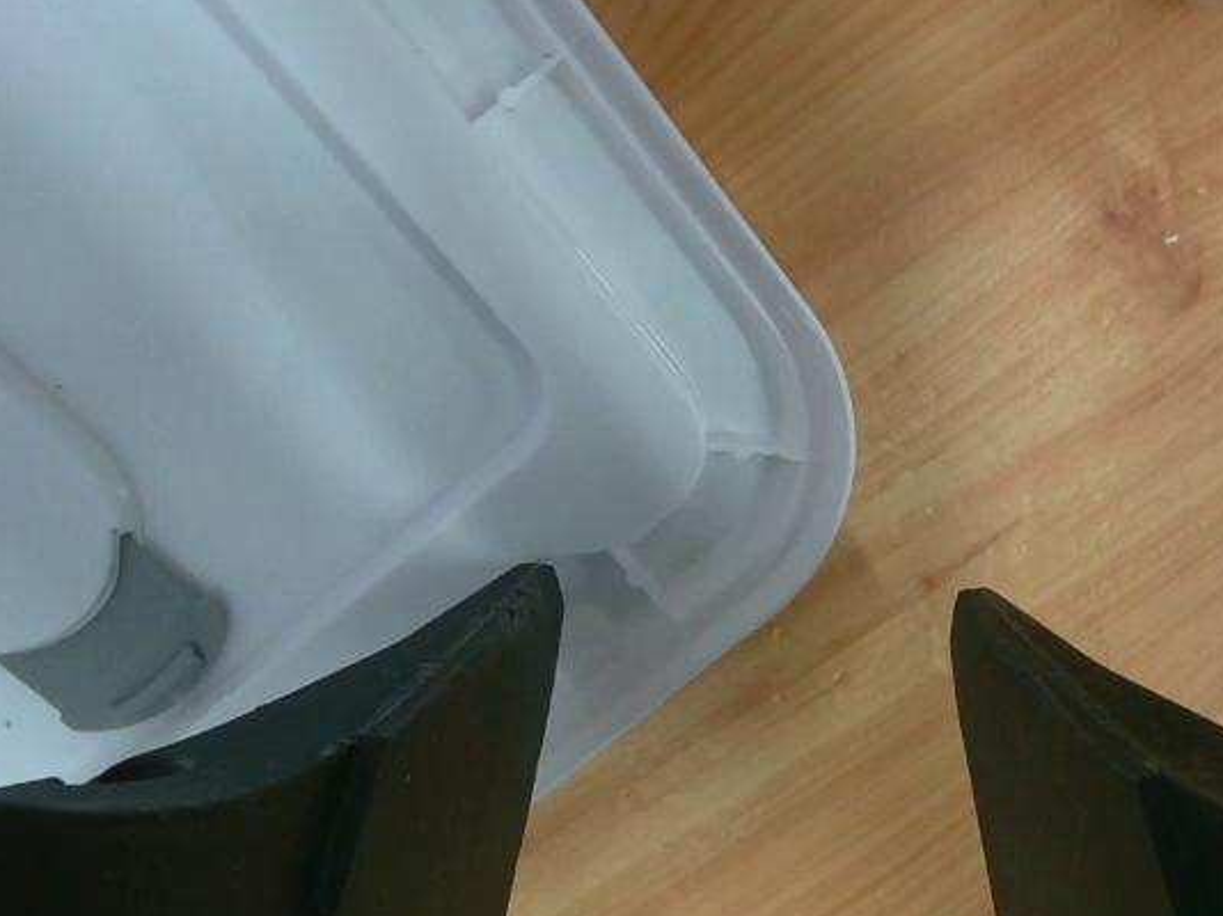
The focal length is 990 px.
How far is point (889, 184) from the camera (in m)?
0.151
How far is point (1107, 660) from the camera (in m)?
0.185
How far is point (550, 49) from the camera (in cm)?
13.6
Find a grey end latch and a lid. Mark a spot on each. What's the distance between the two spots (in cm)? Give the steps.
Grey end latch: pixel (122, 667), depth ~ 15.0 cm
Lid: pixel (292, 319), depth ~ 14.1 cm
Difference across the image ~ 6.0 cm
Depth difference = 15.0 - 14.1 = 0.9 cm
Total distance = sqrt(difference across the image**2 + depth difference**2) = sqrt(6.0**2 + 0.9**2) = 6.1 cm
